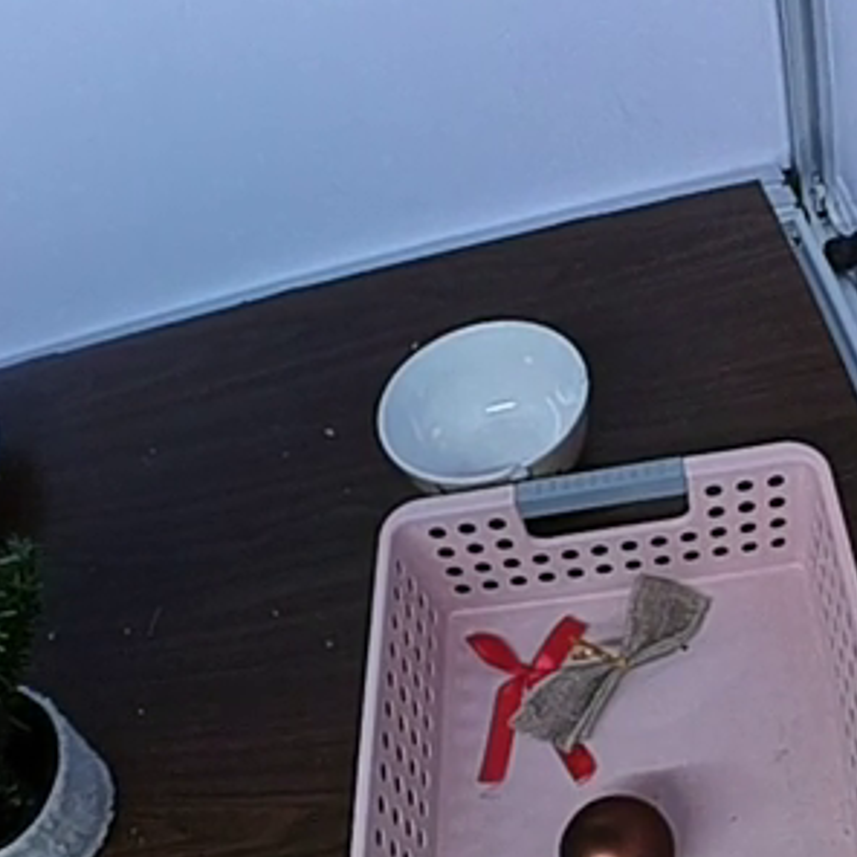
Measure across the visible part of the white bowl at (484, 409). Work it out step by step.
Real span ≈ 11.6 cm
Edges: (377, 423), (585, 386)
Apparent span = √((585 − 377)² + (423 − 386)²) = 211 px
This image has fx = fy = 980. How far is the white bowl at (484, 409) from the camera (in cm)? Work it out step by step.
Depth = focal length × real span ÷ apparent span = 980 × 11.6 ÷ 211 = 53.9 cm
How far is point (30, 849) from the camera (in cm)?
43.1
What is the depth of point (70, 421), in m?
0.737
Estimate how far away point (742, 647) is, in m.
0.449
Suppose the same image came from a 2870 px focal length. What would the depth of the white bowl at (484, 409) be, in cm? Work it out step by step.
Depth = focal length × real span ÷ apparent span = 2870 × 11.6 ÷ 211 = 157.8 cm
